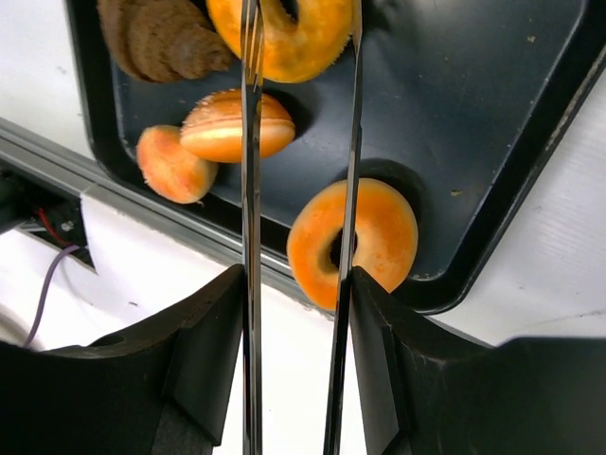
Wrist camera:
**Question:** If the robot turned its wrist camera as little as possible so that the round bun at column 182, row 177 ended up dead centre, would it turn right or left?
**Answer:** Left

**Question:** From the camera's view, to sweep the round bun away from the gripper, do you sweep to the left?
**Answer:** Yes

